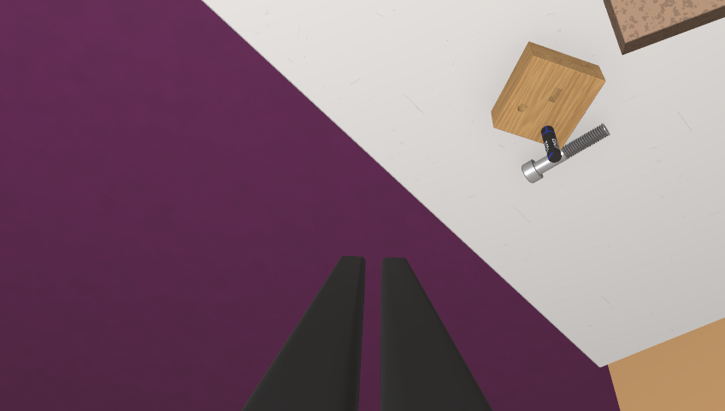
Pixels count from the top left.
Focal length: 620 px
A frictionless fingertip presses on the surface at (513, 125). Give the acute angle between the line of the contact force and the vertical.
0°
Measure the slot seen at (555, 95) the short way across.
0.6 cm
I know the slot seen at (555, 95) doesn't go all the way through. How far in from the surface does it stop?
1.0 cm
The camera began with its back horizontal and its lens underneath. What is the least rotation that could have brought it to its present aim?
40°
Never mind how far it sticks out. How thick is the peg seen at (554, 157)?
1.0 cm
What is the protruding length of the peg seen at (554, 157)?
3.6 cm
